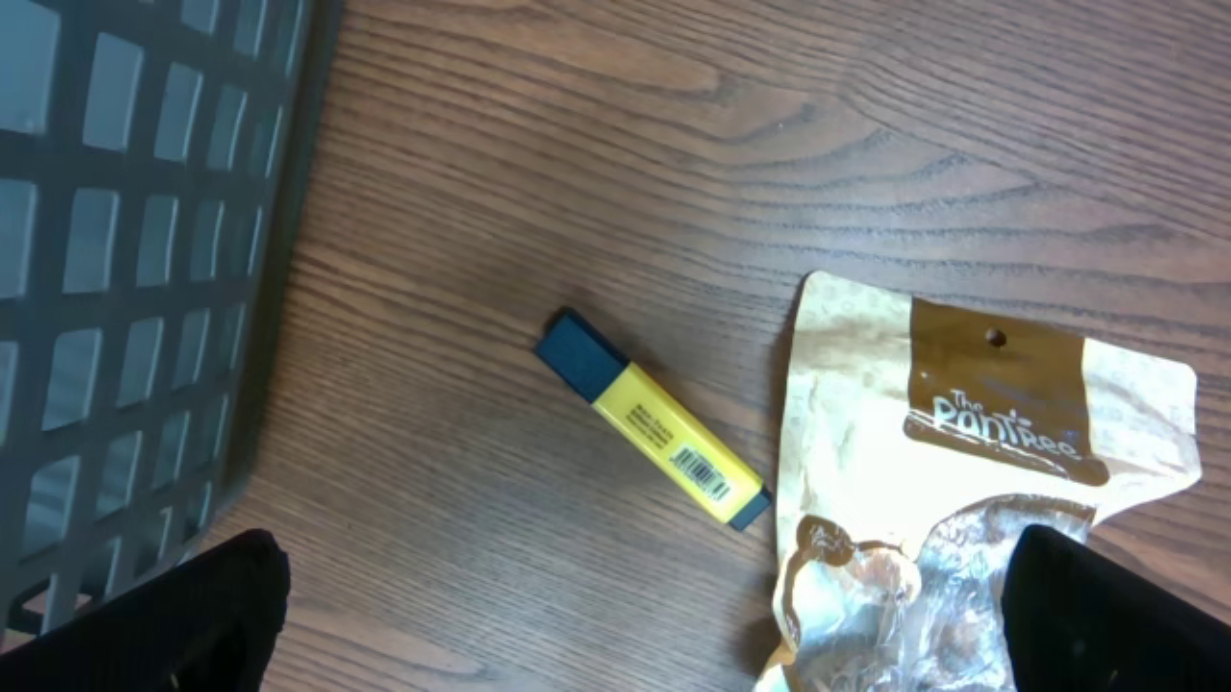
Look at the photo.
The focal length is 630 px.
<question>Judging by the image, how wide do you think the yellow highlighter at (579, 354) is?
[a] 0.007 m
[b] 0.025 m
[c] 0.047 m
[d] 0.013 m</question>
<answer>b</answer>
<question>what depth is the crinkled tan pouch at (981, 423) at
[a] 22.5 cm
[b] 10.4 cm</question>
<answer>a</answer>
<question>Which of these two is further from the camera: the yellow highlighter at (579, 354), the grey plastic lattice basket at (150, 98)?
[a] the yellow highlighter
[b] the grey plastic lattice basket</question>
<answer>a</answer>
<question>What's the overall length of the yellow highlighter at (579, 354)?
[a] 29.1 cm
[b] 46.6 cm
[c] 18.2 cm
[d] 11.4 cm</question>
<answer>d</answer>
